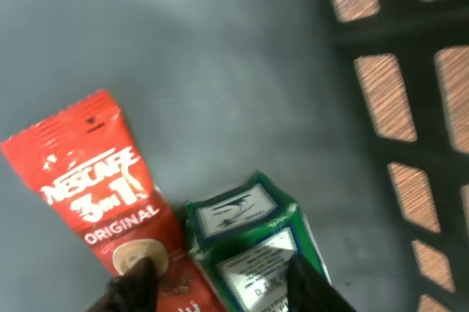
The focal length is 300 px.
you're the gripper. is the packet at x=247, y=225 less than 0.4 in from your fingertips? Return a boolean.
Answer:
false
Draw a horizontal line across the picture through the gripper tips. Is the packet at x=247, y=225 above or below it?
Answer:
above
